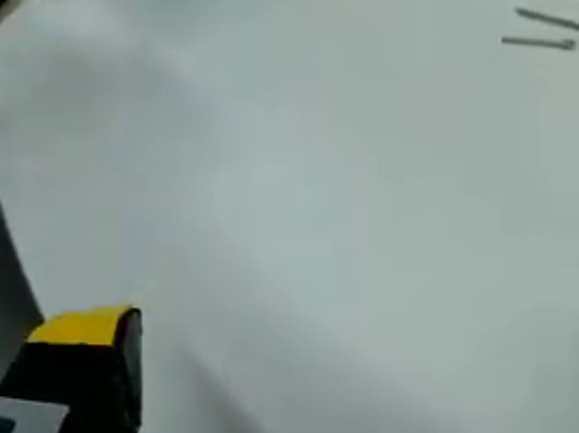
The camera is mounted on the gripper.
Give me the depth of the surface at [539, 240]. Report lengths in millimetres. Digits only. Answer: 151
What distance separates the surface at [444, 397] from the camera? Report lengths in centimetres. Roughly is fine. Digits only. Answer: 14
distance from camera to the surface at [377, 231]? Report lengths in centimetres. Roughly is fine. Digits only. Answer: 18
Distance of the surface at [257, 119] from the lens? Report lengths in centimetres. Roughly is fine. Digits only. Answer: 23
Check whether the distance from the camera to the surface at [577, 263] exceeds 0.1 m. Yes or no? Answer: yes
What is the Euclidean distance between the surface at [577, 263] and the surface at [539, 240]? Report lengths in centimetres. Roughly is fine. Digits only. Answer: 2
